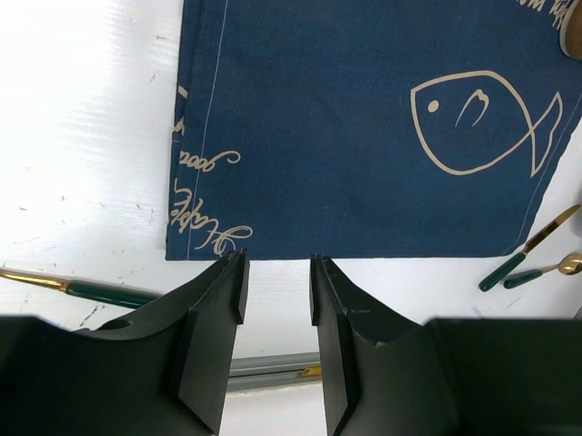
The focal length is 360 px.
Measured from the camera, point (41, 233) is 26.3 centimeters away.
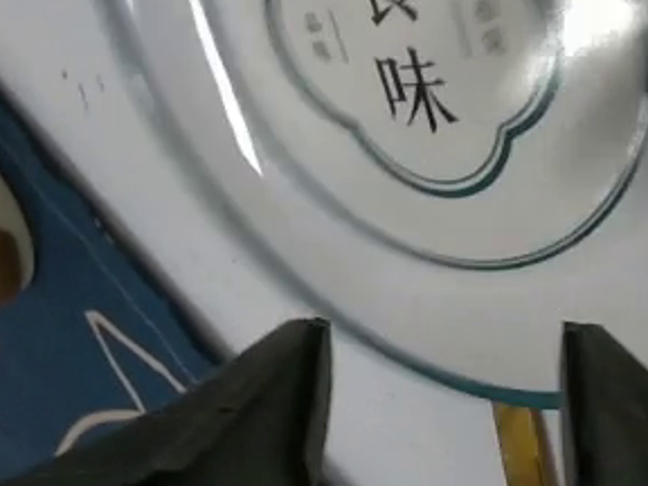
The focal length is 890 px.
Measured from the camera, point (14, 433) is 49.0 centimeters away.
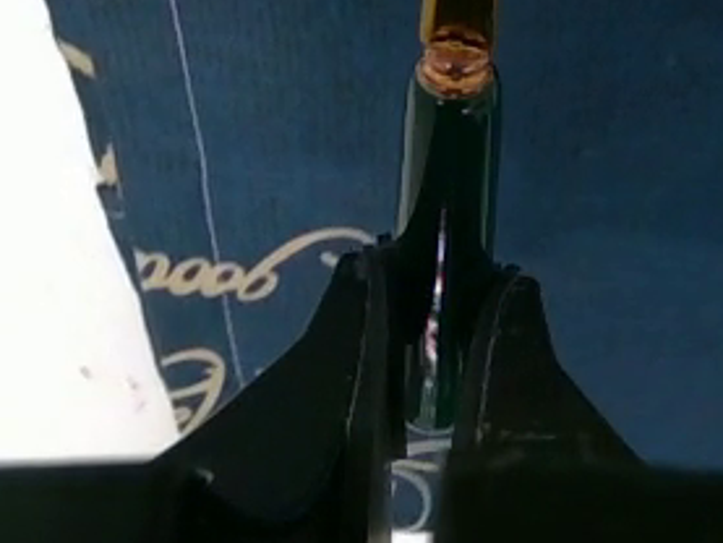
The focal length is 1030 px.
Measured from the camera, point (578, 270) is 20.4 centimeters away.
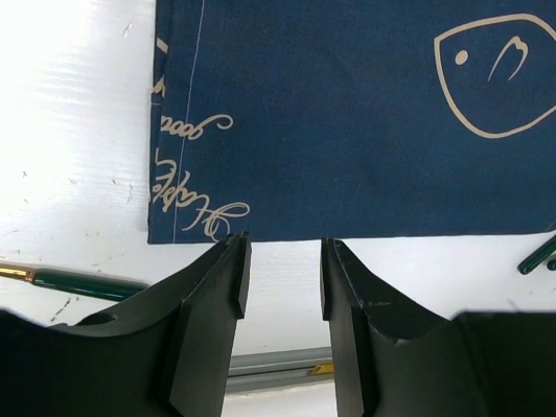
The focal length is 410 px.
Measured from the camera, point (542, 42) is 34.4 centimeters away.
